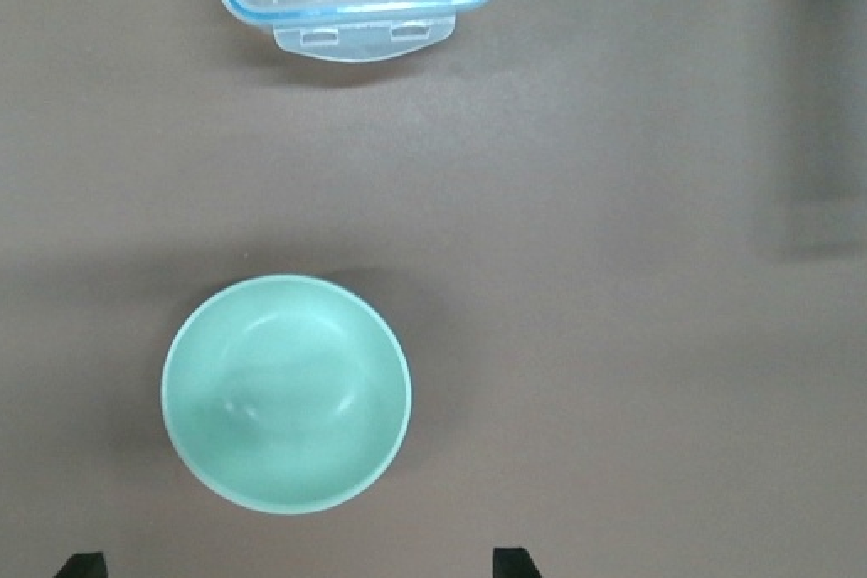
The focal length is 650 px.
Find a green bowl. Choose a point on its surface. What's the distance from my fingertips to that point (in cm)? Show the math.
Where the fingertips would meet: at (301, 561), depth ~ 16.4 cm
Green bowl: at (285, 381), depth ~ 38.8 cm
Ahead = object depth - fingertip depth = 38.8 - 16.4 = 22.4 cm
Right of the fingertips ~ -2.4 cm
Down from the fingertips ~ -2.6 cm
Total distance = sqrt(ahead**2 + right**2 + down**2) = sqrt(22.4**2 + (-2.4)**2 + (-2.6)**2) = 22.7 cm
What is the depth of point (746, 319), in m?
0.382
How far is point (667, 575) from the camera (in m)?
0.418
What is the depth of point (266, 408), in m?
0.391
